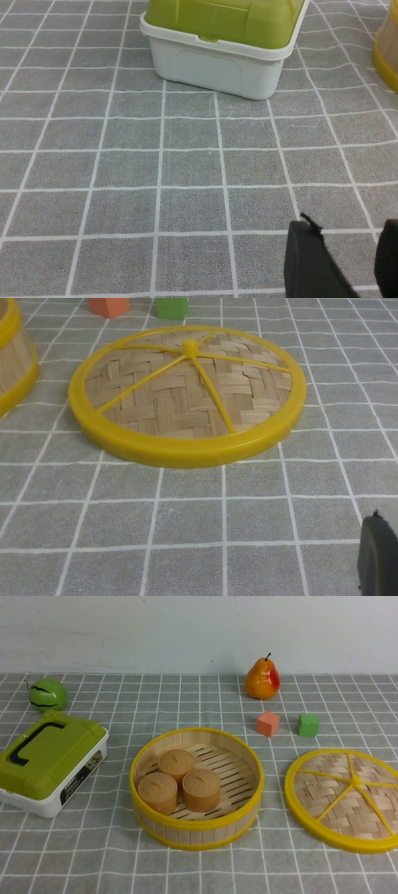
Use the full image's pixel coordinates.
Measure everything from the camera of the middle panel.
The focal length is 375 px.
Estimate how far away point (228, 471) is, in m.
0.302
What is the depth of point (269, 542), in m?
0.254
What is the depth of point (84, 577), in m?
0.232
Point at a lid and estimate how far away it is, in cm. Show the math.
Pixel: (186, 395)
Opposite edges: (71, 407), (306, 386)
Apparent size = √((306 − 71)² + (407 − 386)²) = 236 px
Actual size ≈ 21.2 cm
Depth = focal length × actual size ÷ apparent size = 375 × 21.2 ÷ 236 = 33.7 cm
